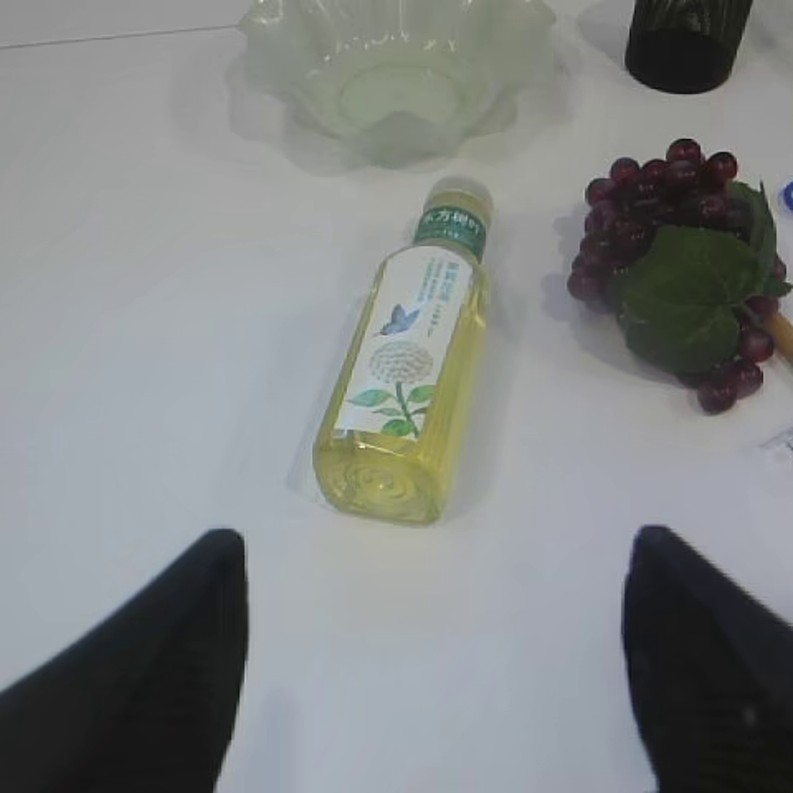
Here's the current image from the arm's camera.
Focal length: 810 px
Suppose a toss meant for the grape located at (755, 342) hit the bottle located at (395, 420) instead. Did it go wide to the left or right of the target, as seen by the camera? Left.
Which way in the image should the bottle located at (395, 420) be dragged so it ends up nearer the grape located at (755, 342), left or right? Right.
